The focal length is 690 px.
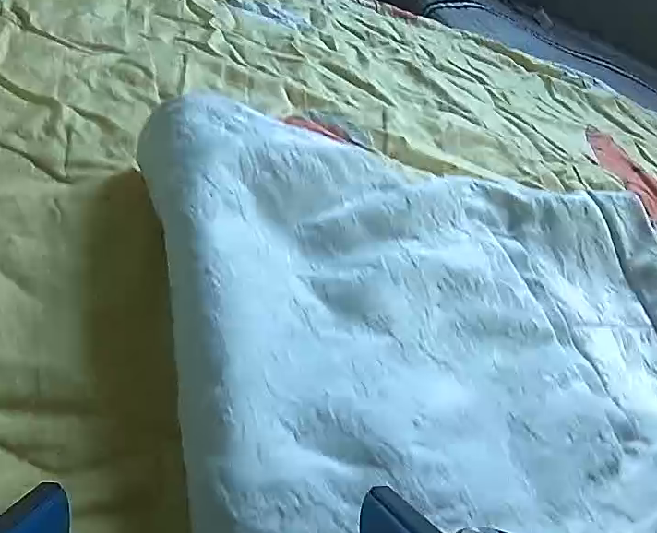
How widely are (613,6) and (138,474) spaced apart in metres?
1.690

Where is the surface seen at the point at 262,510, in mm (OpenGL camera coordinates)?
(-14, -55, -150)

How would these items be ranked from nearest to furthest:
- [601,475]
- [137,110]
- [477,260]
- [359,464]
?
[359,464]
[601,475]
[477,260]
[137,110]

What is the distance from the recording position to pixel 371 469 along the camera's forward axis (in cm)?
16.7

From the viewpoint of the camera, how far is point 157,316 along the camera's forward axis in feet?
0.740

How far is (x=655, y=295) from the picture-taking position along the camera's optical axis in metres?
0.281

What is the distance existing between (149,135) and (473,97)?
1.224ft

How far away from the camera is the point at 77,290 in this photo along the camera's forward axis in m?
0.221

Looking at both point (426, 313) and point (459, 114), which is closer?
point (426, 313)

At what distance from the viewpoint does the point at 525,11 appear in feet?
4.734

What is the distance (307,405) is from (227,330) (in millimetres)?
31

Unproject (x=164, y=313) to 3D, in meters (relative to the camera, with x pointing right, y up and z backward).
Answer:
(-0.055, -0.015, -0.228)

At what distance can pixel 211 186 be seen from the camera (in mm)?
243

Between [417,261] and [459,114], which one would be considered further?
[459,114]

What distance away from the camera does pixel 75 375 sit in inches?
7.60

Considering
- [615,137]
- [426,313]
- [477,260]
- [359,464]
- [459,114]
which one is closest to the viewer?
[359,464]

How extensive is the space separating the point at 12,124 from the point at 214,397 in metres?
0.192

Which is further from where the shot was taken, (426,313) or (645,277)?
(645,277)

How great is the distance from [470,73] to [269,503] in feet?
1.859

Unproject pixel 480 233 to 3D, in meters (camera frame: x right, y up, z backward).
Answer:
(0.063, 0.014, -0.281)

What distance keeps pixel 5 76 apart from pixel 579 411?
0.306 meters

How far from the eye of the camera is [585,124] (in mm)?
675

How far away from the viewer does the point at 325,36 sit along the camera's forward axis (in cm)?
56.0
